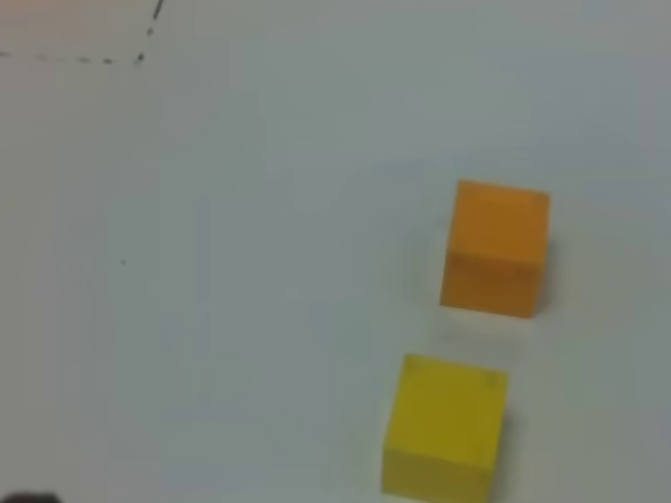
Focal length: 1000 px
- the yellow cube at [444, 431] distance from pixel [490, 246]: 8.9 cm
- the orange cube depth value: 41.3 cm
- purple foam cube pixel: not in frame
